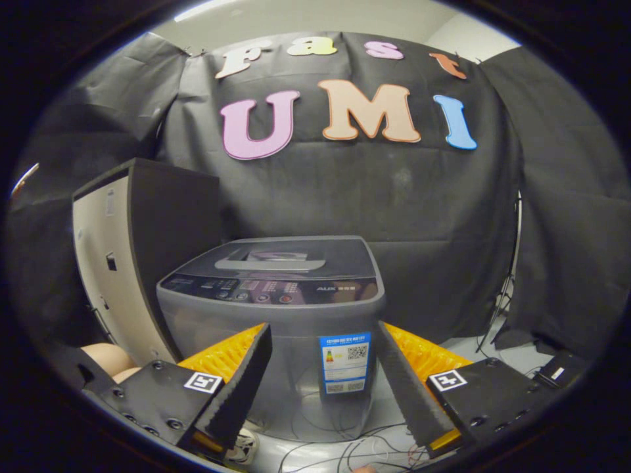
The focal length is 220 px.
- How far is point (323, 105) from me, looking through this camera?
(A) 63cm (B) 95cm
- A
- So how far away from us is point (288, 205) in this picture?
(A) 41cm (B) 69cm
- B
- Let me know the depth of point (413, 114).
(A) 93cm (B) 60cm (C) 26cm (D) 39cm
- B
